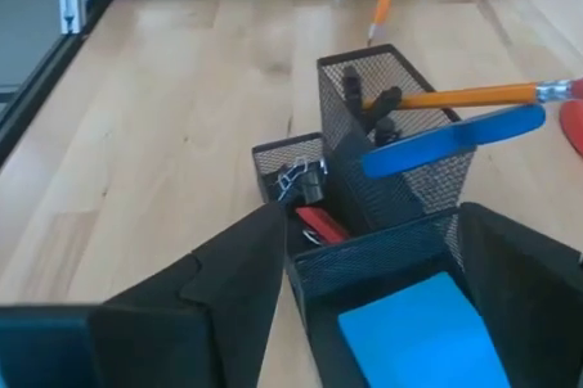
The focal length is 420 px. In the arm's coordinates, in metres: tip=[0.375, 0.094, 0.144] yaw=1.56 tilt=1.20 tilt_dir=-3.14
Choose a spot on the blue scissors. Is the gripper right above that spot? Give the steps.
Blue scissors: pixel (454, 139)
Where the gripper would land: below the picture
Error right in the picture ≈ 0.032 m
Error up in the picture ≈ 0.052 m
Picture right, in the arm's axes = (cos(yaw), sin(yaw)) = (cos(1.56), sin(1.56)) = (0.011, 1.000)
Picture up, in the arm's axes = (-sin(yaw), cos(yaw)) = (-1.000, 0.011)
Move = error right * picture right + error up * picture up = 0.032 * (0.011, 1.000) + 0.052 * (-1.000, 0.011) = (-0.052, 0.033) m
New position = tip + move = (0.375, 0.094) + (-0.052, 0.033) = (0.323, 0.127) m
Length of the move = sqrt((-0.052)^2 + 0.033^2) = 0.062 m
Lined up (within 0.02 m)? 0.062 >= 0.02, so no
